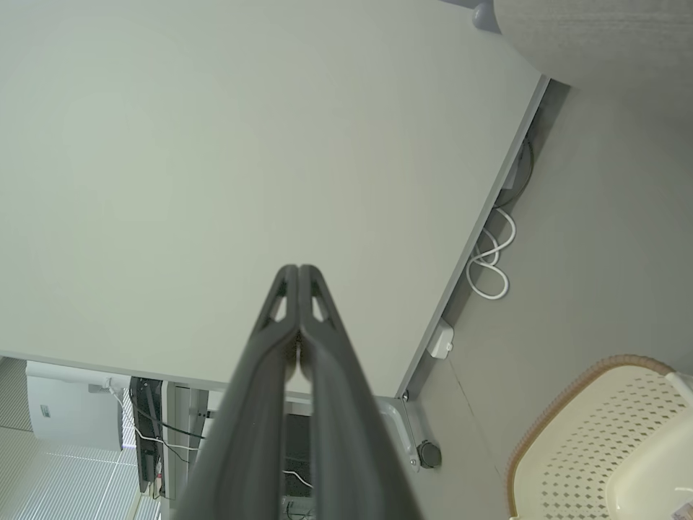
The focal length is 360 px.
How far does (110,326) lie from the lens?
0.821 meters

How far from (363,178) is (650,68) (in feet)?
1.702

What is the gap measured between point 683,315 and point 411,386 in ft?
2.597

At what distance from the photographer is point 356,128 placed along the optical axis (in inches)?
26.51

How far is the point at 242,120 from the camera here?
633mm

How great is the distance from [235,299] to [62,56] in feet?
1.897

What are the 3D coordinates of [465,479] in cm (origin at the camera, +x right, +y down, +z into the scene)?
(27.1, 50.4, 83.2)

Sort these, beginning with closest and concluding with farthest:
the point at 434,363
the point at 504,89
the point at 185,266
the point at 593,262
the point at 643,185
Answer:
the point at 643,185 < the point at 593,262 < the point at 504,89 < the point at 185,266 < the point at 434,363

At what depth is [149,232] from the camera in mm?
712

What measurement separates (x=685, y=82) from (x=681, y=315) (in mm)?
384

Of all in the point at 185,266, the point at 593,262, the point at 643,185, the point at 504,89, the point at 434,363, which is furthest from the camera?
the point at 434,363

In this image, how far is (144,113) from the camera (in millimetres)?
598

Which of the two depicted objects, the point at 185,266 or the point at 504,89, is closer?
the point at 504,89

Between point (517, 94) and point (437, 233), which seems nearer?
point (517, 94)

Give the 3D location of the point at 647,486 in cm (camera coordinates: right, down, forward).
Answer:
(38.0, 28.6, 46.6)

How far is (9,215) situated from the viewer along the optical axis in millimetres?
646

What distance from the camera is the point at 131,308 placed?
801 mm

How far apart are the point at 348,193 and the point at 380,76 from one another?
0.731 ft

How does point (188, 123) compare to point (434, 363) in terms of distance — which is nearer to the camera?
point (188, 123)

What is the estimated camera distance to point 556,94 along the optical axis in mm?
744

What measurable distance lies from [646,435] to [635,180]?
35.8 centimetres

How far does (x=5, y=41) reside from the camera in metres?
0.501

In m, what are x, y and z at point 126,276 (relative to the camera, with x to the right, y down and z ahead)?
(-0.509, 0.040, 0.758)
